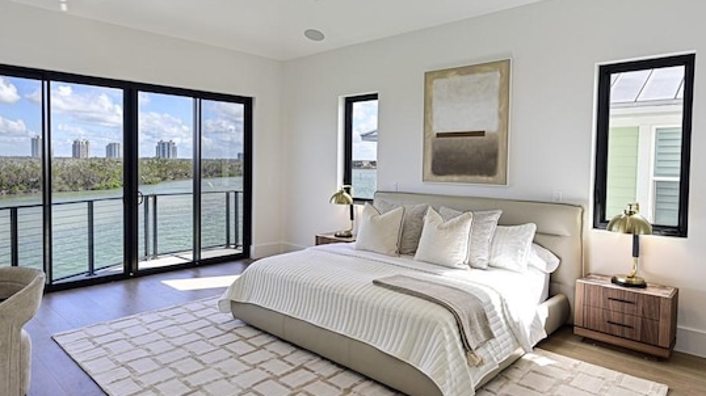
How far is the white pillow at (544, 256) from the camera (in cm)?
393.9
